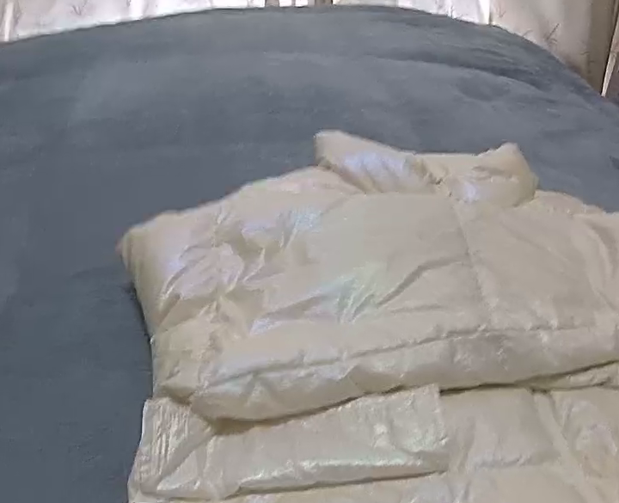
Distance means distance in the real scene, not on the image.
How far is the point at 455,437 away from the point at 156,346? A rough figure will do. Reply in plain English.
The distance separating the point at 455,437 and the point at 156,346 is roughly 194 mm.
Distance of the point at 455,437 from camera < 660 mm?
yes
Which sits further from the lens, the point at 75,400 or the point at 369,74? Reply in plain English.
Checking the point at 369,74 against the point at 75,400, the farther from the camera turns out to be the point at 369,74.
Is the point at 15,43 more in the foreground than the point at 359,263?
no
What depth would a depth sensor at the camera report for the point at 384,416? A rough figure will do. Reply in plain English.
In this image, the depth of the point at 384,416 is roughly 283 mm.
